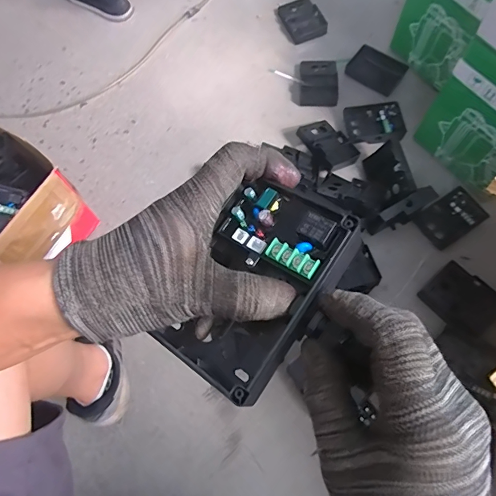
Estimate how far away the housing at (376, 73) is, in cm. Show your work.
Endpoints: (351, 58), (399, 82)
Real span: about 13.0 cm
Span in pixels = sqrt((399 - 351)^2 + (82 - 58)^2) = 54 px
Focal length: about 400 px
Depth = focal length * real span / span in pixels = 400 * 13.0 / 54 = 96.3 cm
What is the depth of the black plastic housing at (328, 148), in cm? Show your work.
Endpoints: (306, 124), (348, 165)
Real span: about 13.1 cm
Span in pixels = sqrt((348 - 306)^2 + (165 - 124)^2) = 59 px
Depth = focal length * real span / span in pixels = 400 * 13.1 / 59 = 88.8 cm
